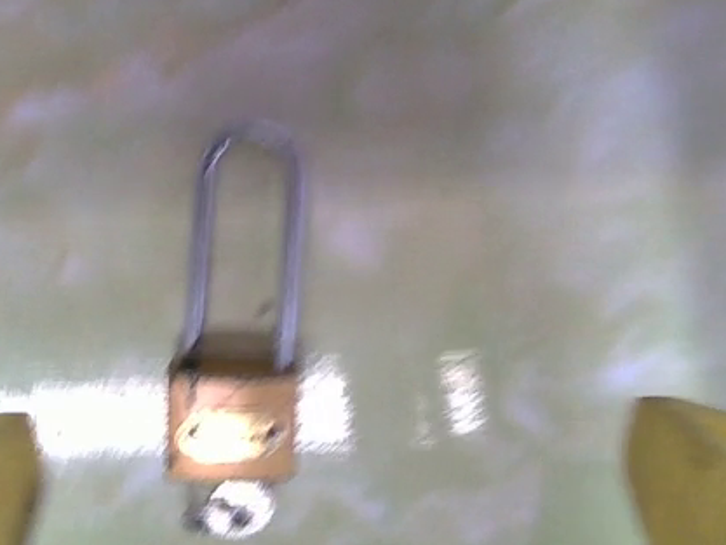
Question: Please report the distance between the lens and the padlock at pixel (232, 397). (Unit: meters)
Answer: About 0.153 meters

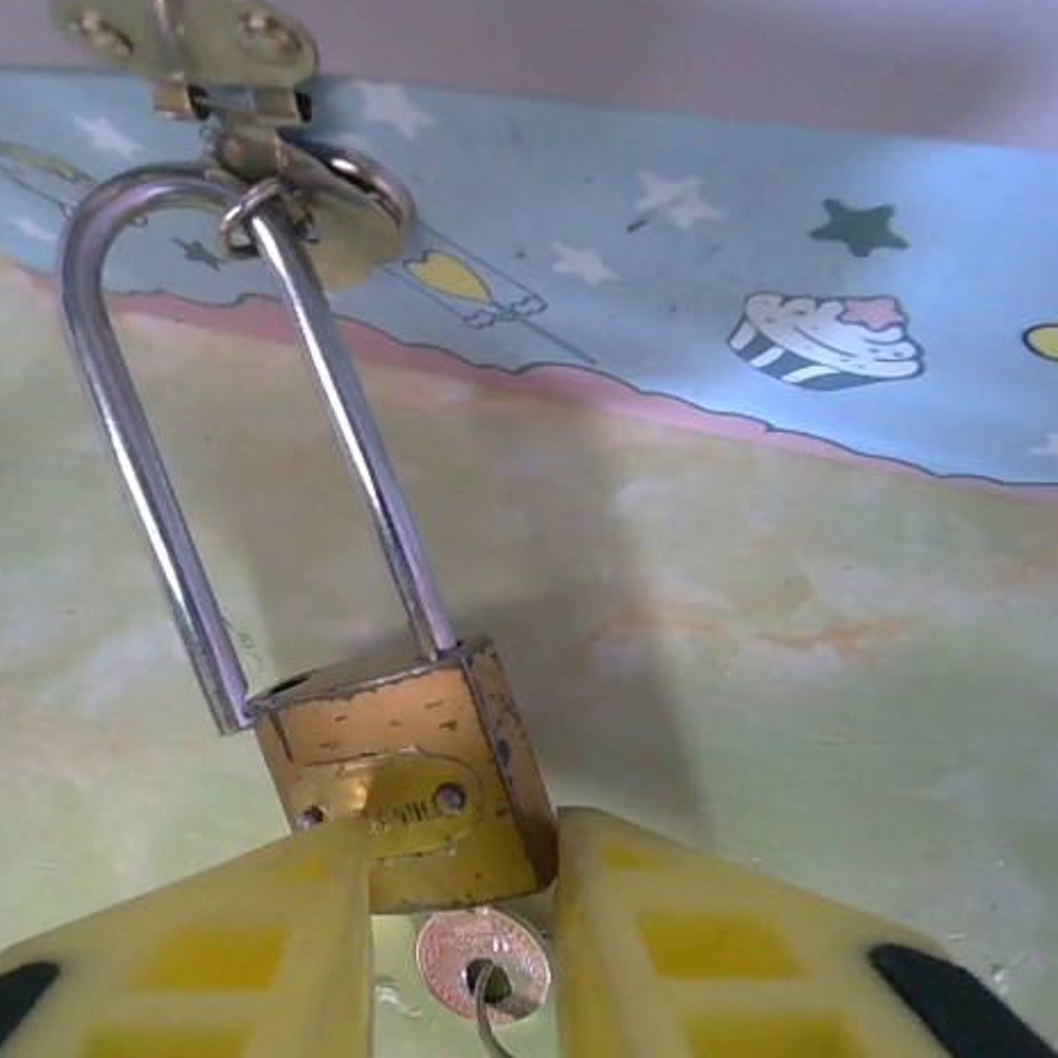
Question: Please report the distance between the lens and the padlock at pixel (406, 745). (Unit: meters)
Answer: About 0.089 meters

